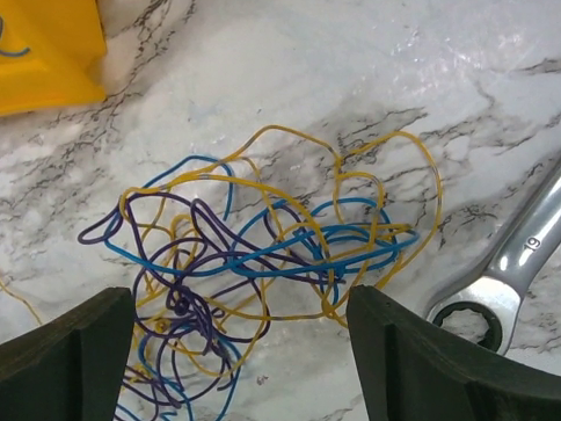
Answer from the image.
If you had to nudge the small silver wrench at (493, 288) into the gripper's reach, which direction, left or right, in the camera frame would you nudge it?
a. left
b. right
a
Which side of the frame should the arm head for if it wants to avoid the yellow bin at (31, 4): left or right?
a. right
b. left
a
